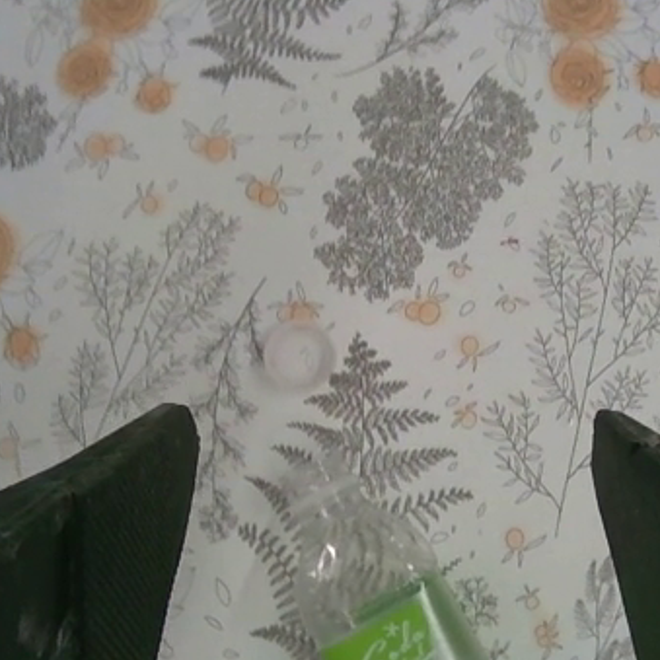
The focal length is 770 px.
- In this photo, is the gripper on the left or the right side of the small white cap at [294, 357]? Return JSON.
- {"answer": "right"}
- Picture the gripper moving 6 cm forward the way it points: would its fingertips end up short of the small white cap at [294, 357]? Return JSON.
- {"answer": true}
